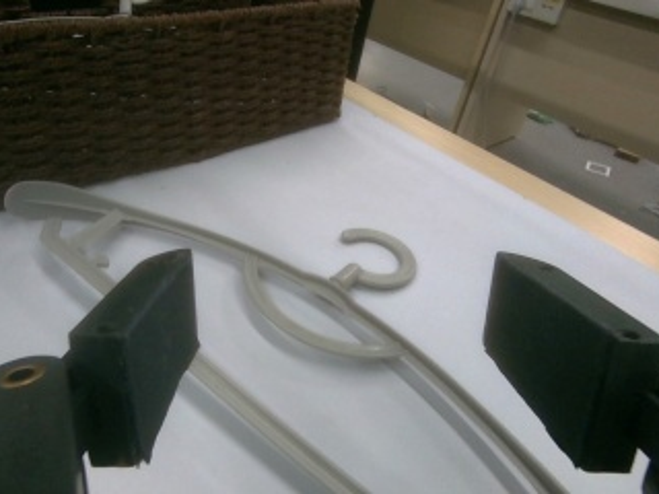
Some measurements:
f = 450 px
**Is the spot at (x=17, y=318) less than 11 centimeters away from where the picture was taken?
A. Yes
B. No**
B

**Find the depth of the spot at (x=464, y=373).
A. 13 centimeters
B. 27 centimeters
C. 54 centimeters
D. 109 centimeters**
B

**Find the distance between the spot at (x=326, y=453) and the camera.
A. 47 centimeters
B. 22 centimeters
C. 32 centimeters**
B

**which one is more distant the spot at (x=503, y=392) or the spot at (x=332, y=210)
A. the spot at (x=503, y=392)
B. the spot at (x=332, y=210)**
B

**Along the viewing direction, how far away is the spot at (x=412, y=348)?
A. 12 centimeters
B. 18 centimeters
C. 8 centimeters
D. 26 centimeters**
D

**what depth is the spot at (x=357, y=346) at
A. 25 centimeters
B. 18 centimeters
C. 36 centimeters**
A

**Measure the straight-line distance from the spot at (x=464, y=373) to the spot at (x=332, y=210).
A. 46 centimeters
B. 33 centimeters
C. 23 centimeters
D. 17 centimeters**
D

